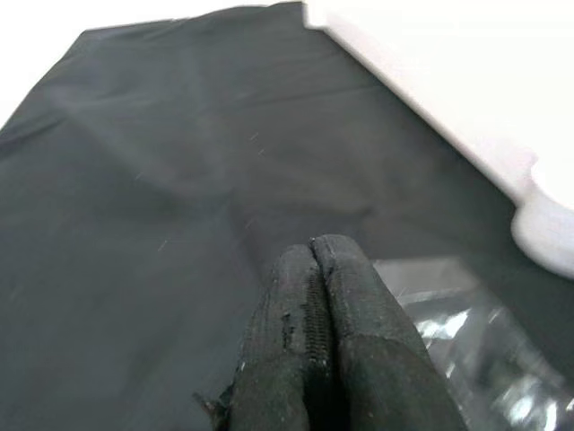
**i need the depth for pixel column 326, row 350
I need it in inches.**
2.4 inches

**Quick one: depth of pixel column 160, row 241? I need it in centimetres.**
25.2 centimetres

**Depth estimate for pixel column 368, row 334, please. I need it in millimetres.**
61 millimetres

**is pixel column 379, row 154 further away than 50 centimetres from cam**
nope

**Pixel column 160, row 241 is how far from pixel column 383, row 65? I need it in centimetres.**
30.3 centimetres

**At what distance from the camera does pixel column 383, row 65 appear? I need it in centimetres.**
40.0 centimetres

